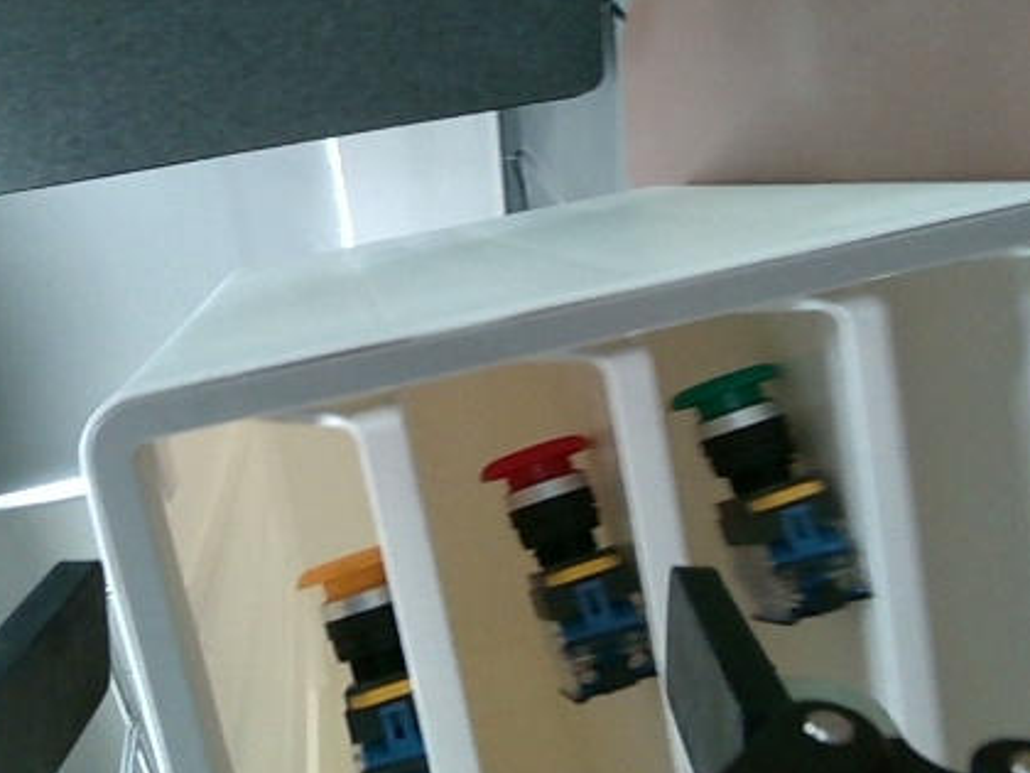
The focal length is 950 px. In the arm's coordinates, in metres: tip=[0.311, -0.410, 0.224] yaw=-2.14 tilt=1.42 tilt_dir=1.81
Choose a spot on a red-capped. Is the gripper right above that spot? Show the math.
Red-capped: at (540, 462)
Going straight down, the gripper lands: right of the image
Gap right in the image ≈ -0.076 m
Gap up in the image ≈ -0.114 m
Image right, in the arm's axes = (cos(yaw), sin(yaw)) = (cos(-2.14), sin(-2.14)) = (-0.539, -0.842)
Image up, in the arm's axes = (-sin(yaw), cos(yaw)) = (0.842, -0.539)
Move = gap right * image right + gap up * image up = -0.076 * (-0.539, -0.842) + (-0.114) * (0.842, -0.539) = (-0.055, 0.125) m
Goal = tip + move = (0.311, -0.410) + (-0.055, 0.125) = (0.256, -0.285) m
Length of the move = sqrt((-0.055)^2 + 0.125^2) = 0.137 m
Lined up (within 0.02 m)? 0.137 >= 0.02, so no
